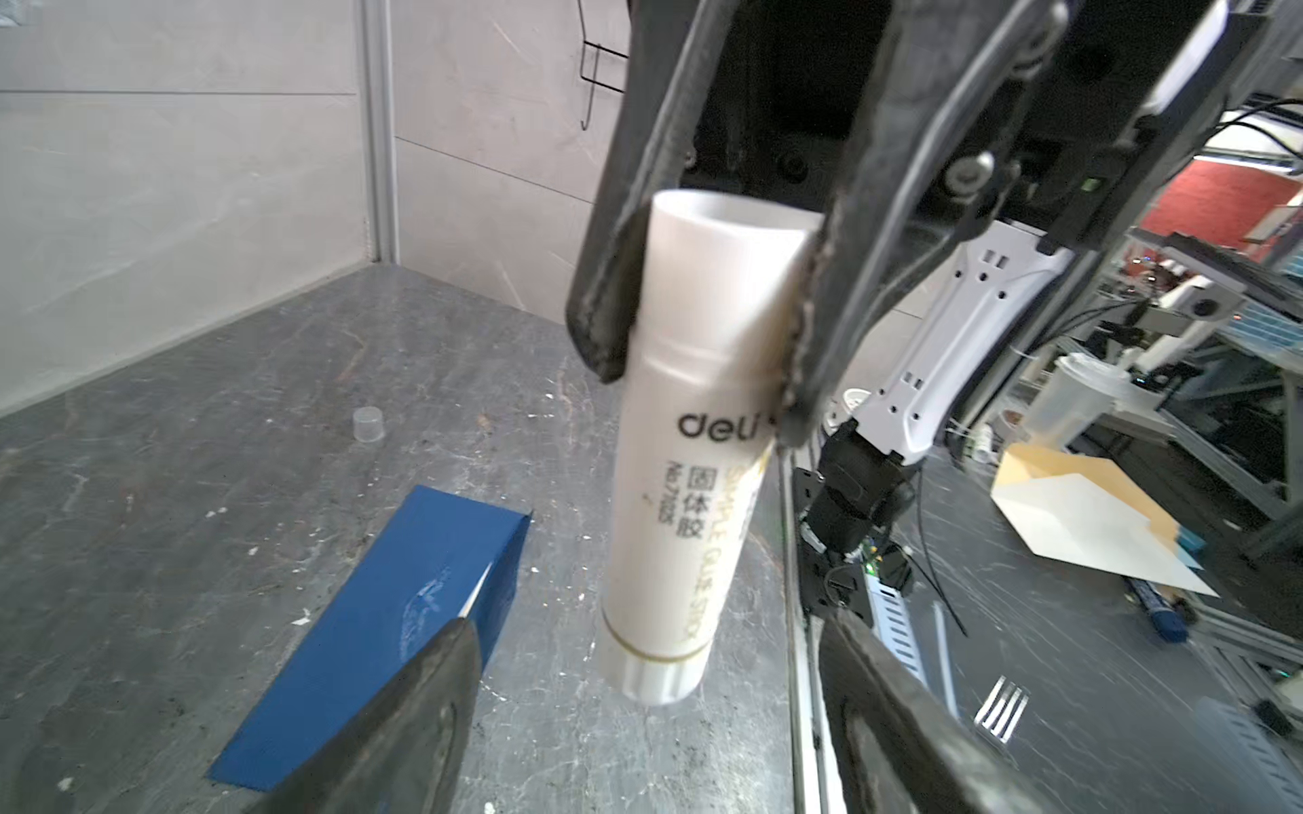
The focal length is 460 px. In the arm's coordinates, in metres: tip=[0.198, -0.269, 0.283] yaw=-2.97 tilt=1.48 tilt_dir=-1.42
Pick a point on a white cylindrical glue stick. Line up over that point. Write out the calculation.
White cylindrical glue stick: at (712, 329)
Spot straight below the gripper: (646, 648)
Error right in the image ≈ -0.007 m (measured parallel to the ground, though from here the point appears right of the landing spot)
Error up in the image ≈ -0.004 m
Image right, in the arm's axes = (cos(yaw), sin(yaw)) = (cos(-2.97), sin(-2.97)) = (-0.985, -0.171)
Image up, in the arm's axes = (-sin(yaw), cos(yaw)) = (0.171, -0.985)
Move = error right * image right + error up * image up = -0.007 * (-0.985, -0.171) + (-0.004) * (0.171, -0.985) = (0.006, 0.005) m
Goal = tip + move = (0.198, -0.269) + (0.006, 0.005) = (0.204, -0.264) m
Distance to move = sqrt(0.006^2 + 0.005^2) = 0.008 m
Lined up before the move (within 0.02 m)? 0.008 < 0.02, so yes
